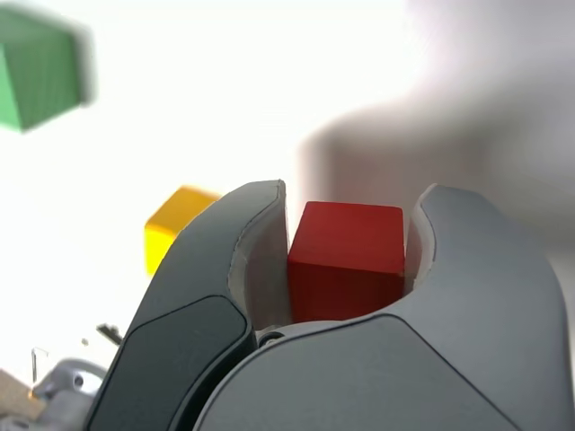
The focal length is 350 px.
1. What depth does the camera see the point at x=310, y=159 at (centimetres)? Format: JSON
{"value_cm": 17.9}
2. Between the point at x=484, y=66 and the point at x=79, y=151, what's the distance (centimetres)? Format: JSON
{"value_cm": 22.1}
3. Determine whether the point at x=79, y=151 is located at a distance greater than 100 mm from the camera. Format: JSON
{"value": true}
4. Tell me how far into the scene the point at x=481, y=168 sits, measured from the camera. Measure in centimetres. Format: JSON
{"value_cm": 16.0}
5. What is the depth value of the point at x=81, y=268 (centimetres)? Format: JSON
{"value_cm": 29.2}
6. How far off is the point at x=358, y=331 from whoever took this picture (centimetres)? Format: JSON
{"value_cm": 6.0}
